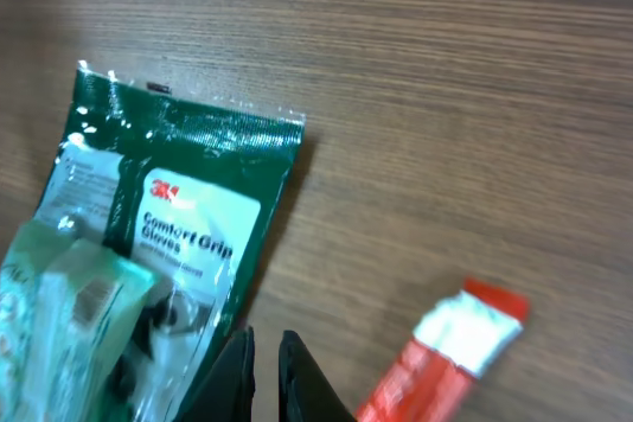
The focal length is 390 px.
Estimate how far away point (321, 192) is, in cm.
17.9
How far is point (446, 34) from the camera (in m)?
0.17
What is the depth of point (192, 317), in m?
0.17
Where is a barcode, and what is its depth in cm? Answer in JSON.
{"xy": [94, 296], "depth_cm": 16.9}
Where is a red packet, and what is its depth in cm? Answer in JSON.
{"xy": [465, 331], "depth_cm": 14.3}
